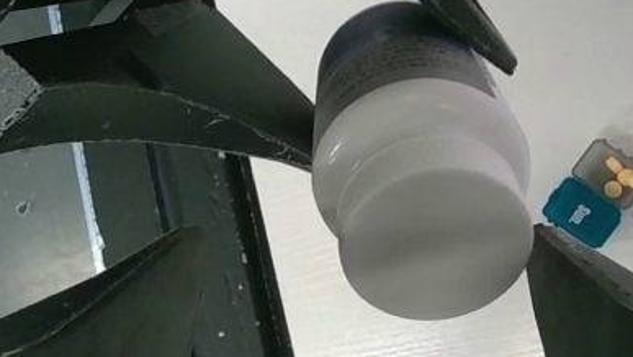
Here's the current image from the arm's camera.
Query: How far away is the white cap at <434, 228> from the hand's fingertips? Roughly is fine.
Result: 3 cm.
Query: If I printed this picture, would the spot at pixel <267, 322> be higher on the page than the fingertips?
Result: No.
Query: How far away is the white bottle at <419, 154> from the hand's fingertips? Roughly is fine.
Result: 3 cm.
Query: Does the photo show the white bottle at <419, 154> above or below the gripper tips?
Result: Above.
